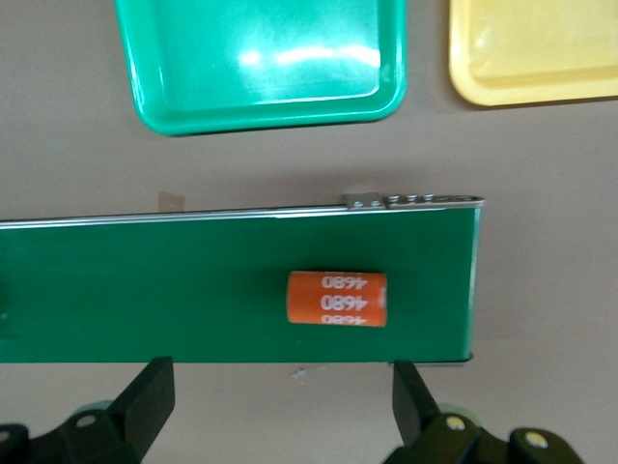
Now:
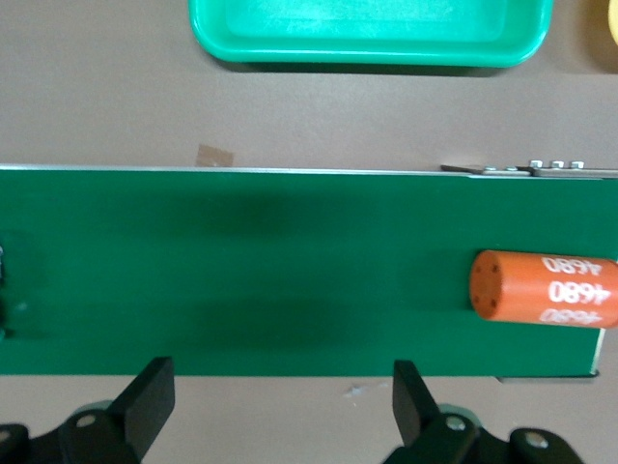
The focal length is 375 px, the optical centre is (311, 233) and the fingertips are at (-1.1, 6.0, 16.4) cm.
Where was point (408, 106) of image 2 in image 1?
[311, 150]
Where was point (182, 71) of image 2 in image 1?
[140, 140]
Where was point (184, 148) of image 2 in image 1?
[148, 194]
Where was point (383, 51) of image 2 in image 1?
[280, 116]
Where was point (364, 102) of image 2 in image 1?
[277, 151]
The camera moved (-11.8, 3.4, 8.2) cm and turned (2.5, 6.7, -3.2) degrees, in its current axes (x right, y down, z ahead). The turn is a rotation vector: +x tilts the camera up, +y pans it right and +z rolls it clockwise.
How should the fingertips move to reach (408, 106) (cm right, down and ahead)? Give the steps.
In image 1: (311, 150)
Lens distortion: small
With the camera's turn undone = (311, 150) rotated by (-2.5, -6.7, 3.2) degrees = (271, 165)
Disparity in x = 271 - 408 = -137 px
Pixels from centre = 271 - 311 = -40 px
Depth = (focal length · move right - pixels from centre · move ahead) / disparity = (375 · (-11.8) - (-40) · 8.2) / (-137) = (-4425 - (-328)) / (-137) = -4097 / (-137) = 29.9 cm
Right of the camera = (x - centre x) · depth / focal length = (408 - 311) · 29.9 / 375 = 7.7 cm
Down from the camera = (y - centre y) · depth / focal length = (106 - 233) · 29.9 / 375 = -10.1 cm
Offset = (right, down, depth) - fingertips = (7.7, -10.1, 29.9) - (-1.1, 6.0, 16.4) = (8.8, -16.1, 13.5) cm
Between the fingers? no
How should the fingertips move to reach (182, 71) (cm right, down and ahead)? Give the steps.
In image 1: (140, 140)
Lens distortion: small
With the camera's turn undone = (140, 140) rotated by (-2.5, -6.7, 3.2) degrees = (91, 141)
Disparity in x = 91 - 182 = -91 px
Pixels from centre = 91 - 311 = -220 px
Depth = (focal length · move right - pixels from centre · move ahead) / disparity = (375 · (-11.8) - (-220) · 8.2) / (-91) = (-4425 - (-1804)) / (-91) = -2621 / (-91) = 28.8 cm
Right of the camera ≈ -10.0 cm
Down from the camera ≈ -12.6 cm
Offset = (right, down, depth) - fingertips = (-10.0, -12.6, 28.8) - (-1.1, 6.0, 16.4) = (-8.9, -18.6, 12.4) cm
Between the fingers? no
